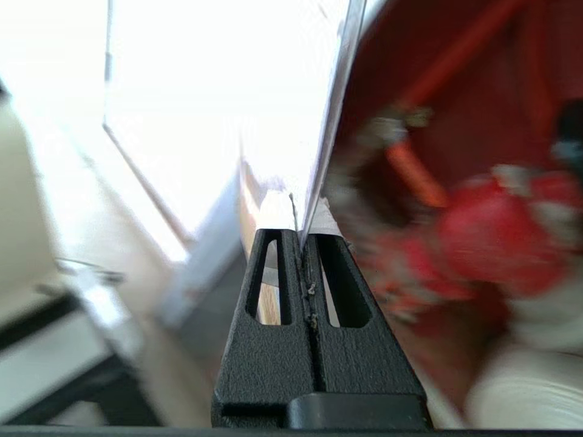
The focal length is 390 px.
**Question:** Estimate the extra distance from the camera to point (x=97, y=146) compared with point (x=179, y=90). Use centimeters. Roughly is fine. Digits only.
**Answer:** 42

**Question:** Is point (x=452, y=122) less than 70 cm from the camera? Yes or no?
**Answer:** yes

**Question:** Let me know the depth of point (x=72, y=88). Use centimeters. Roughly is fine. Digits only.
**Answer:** 122

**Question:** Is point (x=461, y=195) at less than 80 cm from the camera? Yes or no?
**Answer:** yes

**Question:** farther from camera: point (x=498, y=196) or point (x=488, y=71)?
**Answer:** point (x=488, y=71)

